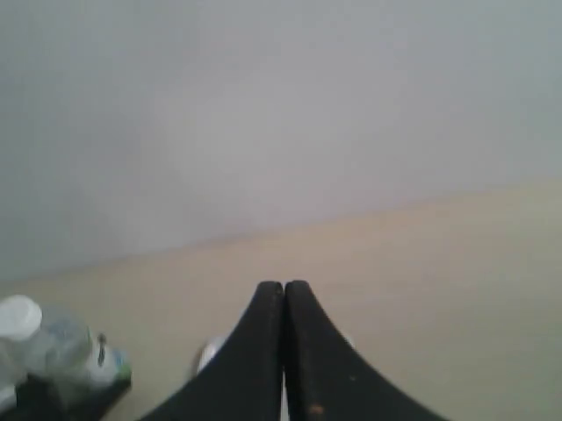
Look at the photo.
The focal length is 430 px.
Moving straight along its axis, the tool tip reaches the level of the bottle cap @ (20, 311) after 22.9 cm.
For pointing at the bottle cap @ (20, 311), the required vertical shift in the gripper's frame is down.
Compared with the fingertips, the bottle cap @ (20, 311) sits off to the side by 22.9 cm left.
